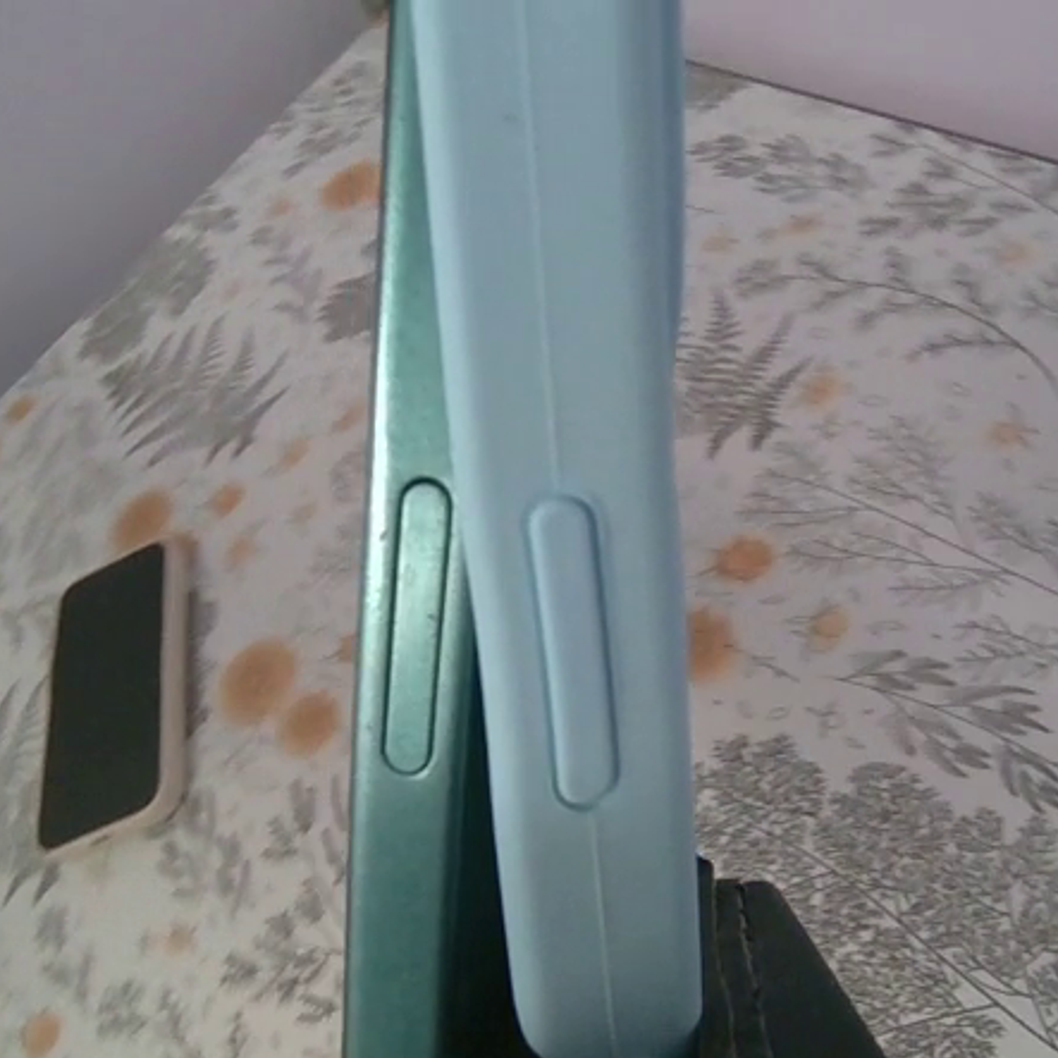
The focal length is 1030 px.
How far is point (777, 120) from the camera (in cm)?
50.6
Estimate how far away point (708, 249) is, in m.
0.483
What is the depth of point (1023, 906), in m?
0.306
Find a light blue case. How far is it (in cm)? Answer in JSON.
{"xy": [550, 72], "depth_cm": 4.9}
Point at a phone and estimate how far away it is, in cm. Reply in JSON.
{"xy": [113, 774], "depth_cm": 45.1}
